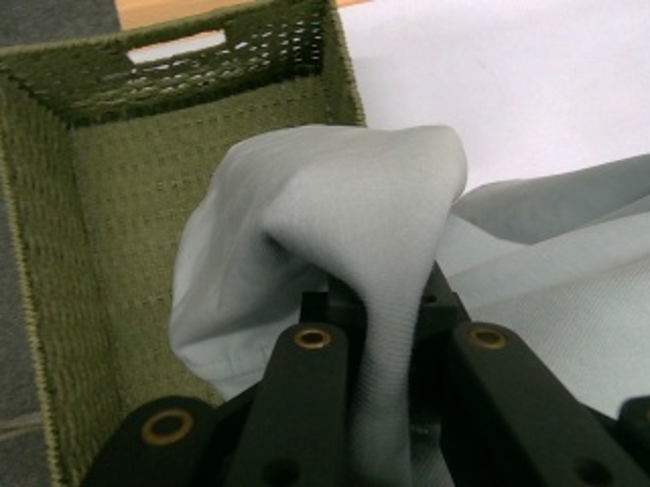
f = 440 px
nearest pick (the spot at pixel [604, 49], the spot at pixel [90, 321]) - The spot at pixel [90, 321]
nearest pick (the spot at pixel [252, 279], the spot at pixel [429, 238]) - The spot at pixel [429, 238]
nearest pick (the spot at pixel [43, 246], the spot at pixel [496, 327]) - The spot at pixel [496, 327]
